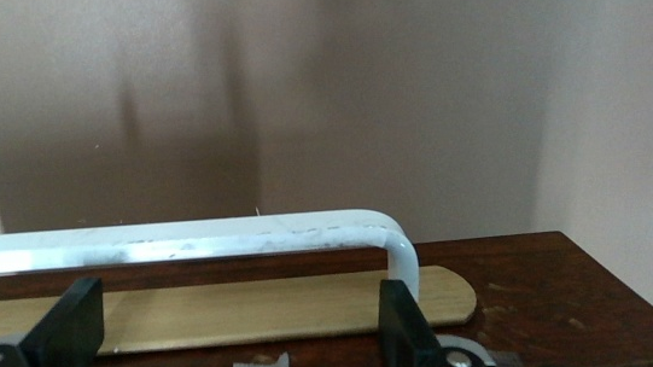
**Question:** How far off is the white handle located at [159, 244] from the hand's fingertips? No need to be exact.
**Answer:** 0.04 metres

